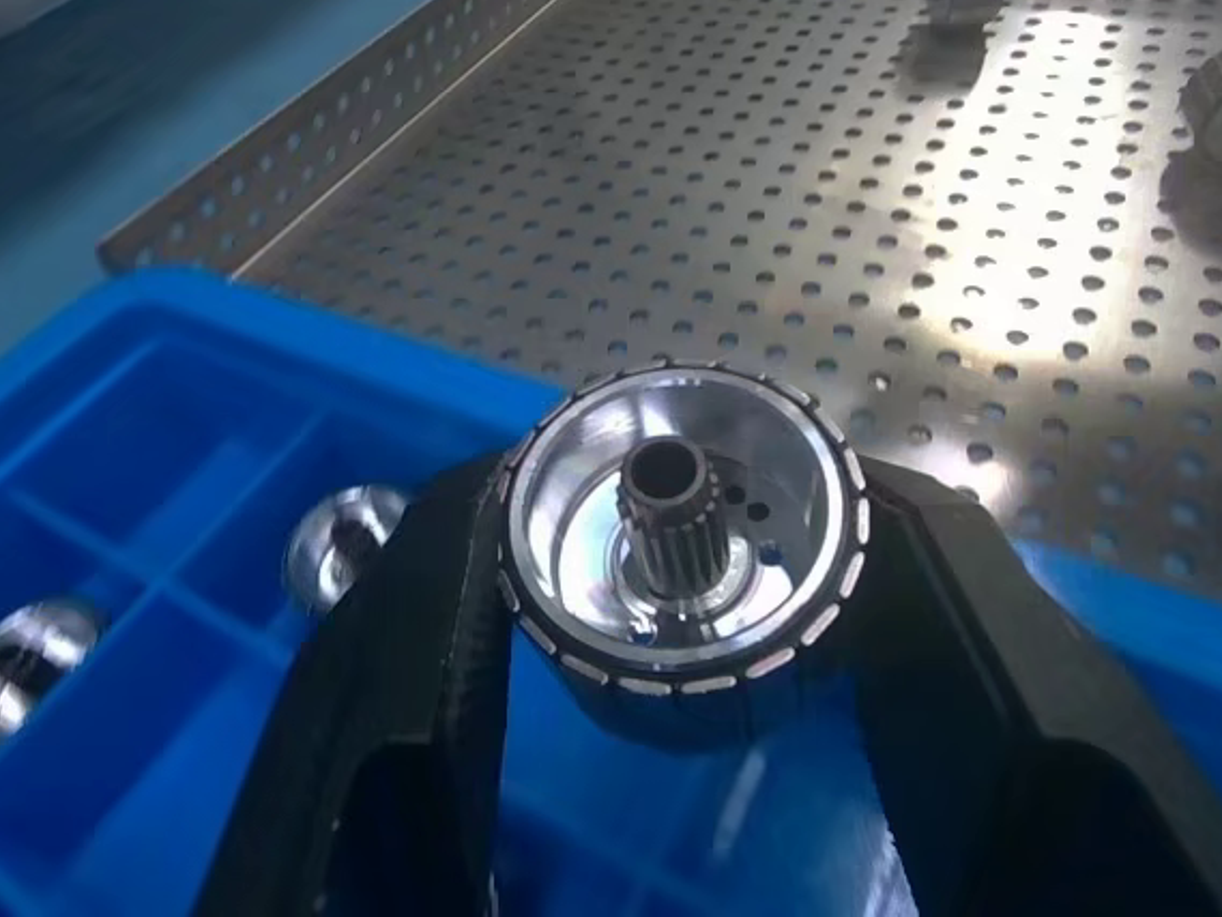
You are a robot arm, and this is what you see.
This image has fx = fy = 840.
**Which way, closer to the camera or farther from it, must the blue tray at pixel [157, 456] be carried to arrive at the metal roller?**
closer

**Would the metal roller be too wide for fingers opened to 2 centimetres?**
yes

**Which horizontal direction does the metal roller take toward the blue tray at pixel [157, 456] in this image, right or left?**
left

